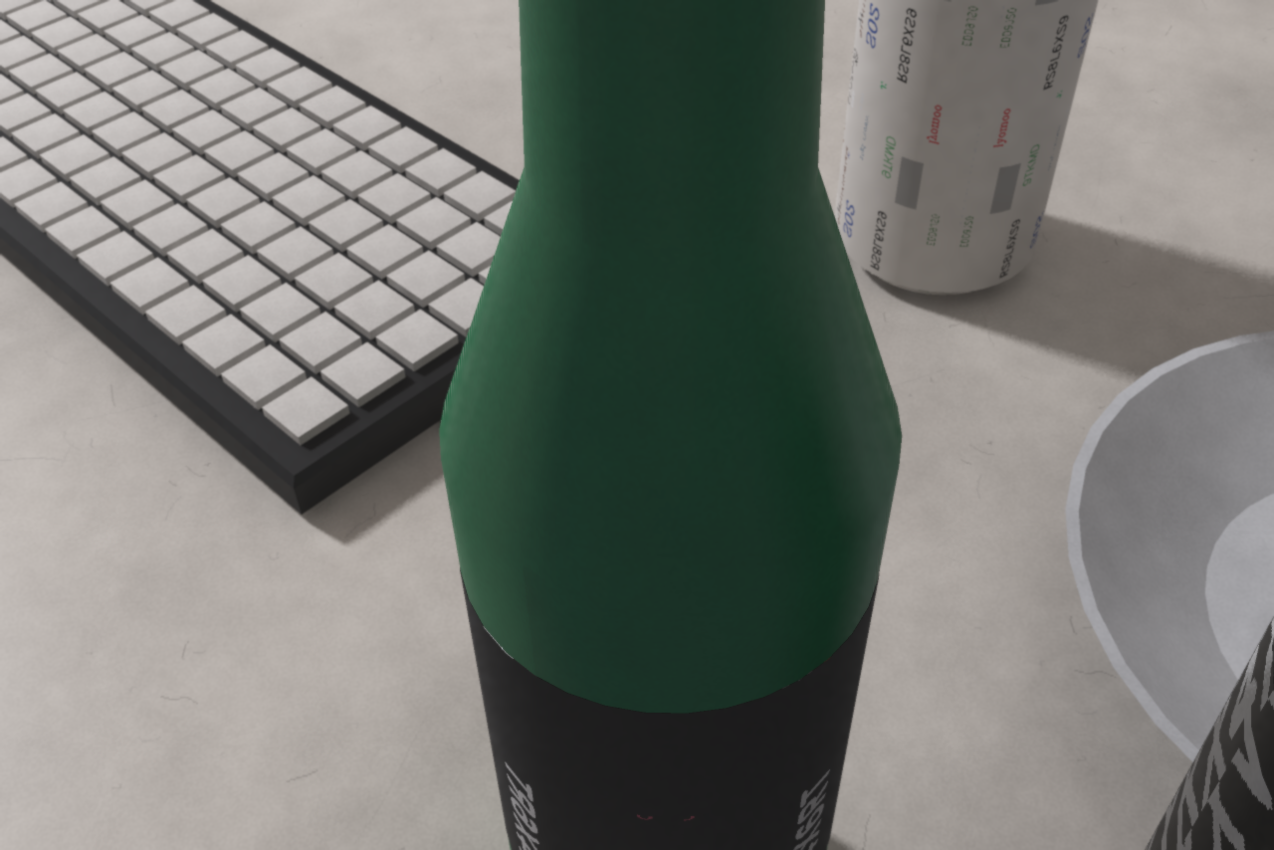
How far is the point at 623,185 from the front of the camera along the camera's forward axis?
0.128 m

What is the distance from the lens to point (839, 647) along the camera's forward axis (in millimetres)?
174

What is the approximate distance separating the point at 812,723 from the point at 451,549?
168 millimetres

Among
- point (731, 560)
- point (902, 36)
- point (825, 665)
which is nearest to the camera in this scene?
point (731, 560)

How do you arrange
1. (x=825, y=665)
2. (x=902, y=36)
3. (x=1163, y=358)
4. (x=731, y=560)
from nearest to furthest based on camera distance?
(x=731, y=560) < (x=825, y=665) < (x=902, y=36) < (x=1163, y=358)

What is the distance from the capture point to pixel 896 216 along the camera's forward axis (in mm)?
381

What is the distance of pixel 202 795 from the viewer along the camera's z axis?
28.8 cm

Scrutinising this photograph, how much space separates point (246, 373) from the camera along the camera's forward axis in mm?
357

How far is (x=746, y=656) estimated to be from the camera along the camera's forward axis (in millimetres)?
161

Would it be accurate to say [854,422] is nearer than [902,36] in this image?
Yes

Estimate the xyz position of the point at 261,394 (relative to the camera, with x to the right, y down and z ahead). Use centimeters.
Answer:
(-10.0, -0.8, 35.1)

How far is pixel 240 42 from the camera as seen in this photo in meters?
0.481

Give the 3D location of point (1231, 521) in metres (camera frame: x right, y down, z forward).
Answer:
(0.150, 0.024, 0.332)

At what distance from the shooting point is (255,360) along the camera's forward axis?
360 mm

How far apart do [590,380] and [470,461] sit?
2.5 cm

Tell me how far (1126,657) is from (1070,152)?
22.9cm

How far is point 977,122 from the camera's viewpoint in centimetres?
35.2

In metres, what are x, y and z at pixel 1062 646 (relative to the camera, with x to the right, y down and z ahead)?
(0.100, 0.052, 0.312)

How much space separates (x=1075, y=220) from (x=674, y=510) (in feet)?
1.056

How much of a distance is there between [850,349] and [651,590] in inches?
1.40

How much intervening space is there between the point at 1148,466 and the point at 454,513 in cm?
22.1

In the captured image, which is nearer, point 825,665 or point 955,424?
point 825,665

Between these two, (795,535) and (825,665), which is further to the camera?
(825,665)
